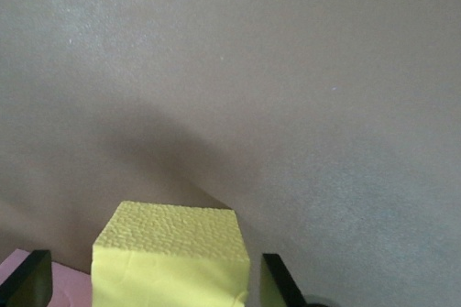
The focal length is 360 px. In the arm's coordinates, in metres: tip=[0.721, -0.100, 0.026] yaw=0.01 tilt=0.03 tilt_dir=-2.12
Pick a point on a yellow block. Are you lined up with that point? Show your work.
Yellow block: pixel (170, 273)
Going straight down, the gripper lands at: (156, 272)
Offset right in the picture ~ 0.008 m
Offset up in the picture ~ 0.014 m
Picture right, in the arm's axes = (cos(yaw), sin(yaw)) = (cos(0.01), sin(0.01)) = (1.000, 0.010)
Picture up, in the arm's axes = (-sin(yaw), cos(yaw)) = (-0.010, 1.000)
Move = offset right * picture right + offset up * picture up = 0.008 * (1.000, 0.010) + 0.014 * (-0.010, 1.000) = (0.008, 0.014) m
New position = tip + move = (0.721, -0.100) + (0.008, 0.014) = (0.729, -0.086) m
Distance to move = sqrt(0.008**2 + 0.014**2) = 0.016 m
Lined up (within 0.02 m)? 0.016 < 0.02, so yes
